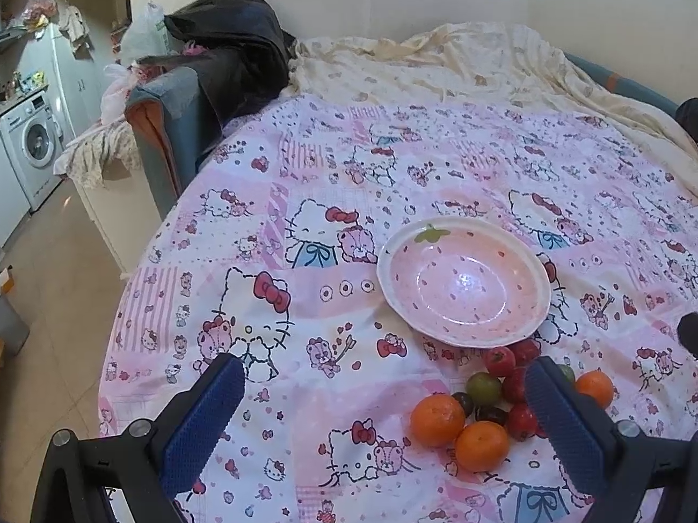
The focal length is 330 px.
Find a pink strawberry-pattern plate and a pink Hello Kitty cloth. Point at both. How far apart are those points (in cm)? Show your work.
Pink strawberry-pattern plate: pixel (457, 278), depth ≈ 41.2 cm
Pink Hello Kitty cloth: pixel (317, 503), depth ≈ 19.4 cm
Difference across the image ≈ 21.4 cm
Depth difference = 41.2 − 19.4 = 21.8 cm
Distance = √(difference across the image² + depth difference²) = √(21.4² + 21.8²) = 30.5 cm
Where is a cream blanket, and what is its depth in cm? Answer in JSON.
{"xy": [489, 62], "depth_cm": 128.7}
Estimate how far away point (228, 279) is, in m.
0.32
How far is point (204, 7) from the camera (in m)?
0.79
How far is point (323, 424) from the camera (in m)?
0.24
